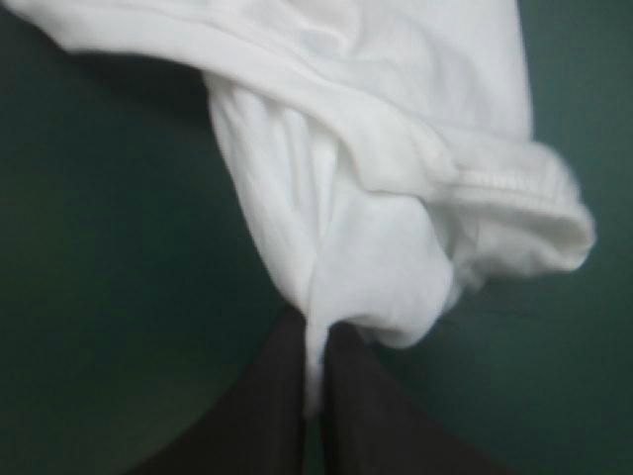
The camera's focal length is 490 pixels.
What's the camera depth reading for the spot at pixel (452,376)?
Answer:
20.8 centimeters.
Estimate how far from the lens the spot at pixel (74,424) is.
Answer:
21.3 centimeters.
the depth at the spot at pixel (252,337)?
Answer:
21.1 centimeters.
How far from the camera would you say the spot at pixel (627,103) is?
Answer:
21.5 centimeters.
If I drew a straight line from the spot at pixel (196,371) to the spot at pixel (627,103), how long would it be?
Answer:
22.0 centimeters.
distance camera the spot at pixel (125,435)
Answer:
21.1 centimeters.
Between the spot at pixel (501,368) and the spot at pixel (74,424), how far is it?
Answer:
18.4 centimeters.
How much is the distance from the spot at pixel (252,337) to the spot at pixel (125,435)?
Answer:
6.8 centimeters.
